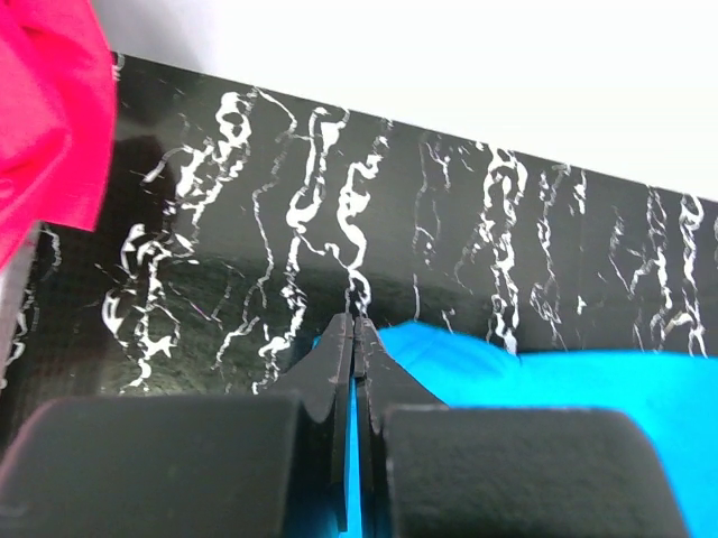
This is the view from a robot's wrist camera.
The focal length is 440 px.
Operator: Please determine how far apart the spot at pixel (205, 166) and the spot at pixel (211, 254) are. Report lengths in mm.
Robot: about 68 mm
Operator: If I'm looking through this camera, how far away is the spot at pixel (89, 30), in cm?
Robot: about 21.0 cm
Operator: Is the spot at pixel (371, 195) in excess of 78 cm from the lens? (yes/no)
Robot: no
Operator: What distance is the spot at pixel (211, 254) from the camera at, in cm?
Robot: about 32.3 cm
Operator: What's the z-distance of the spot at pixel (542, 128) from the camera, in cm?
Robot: about 36.0 cm
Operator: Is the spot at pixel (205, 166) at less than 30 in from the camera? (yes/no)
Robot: yes
